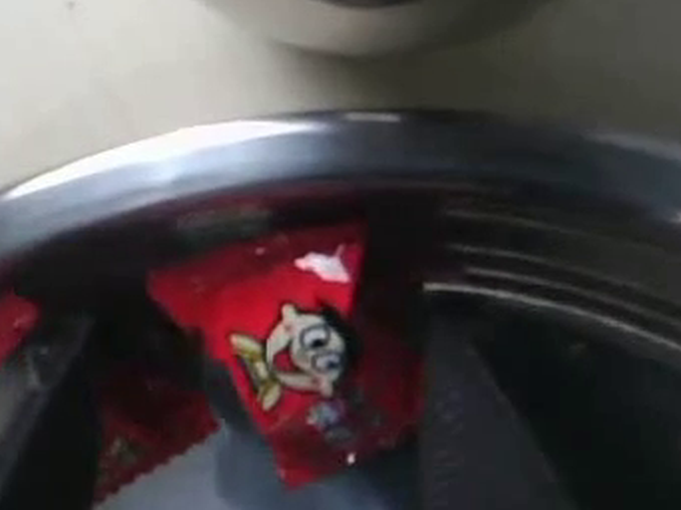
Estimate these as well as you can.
[INFO] Euclidean distance to the red candy @ x=323, y=377 from fingertips: 0.007 m
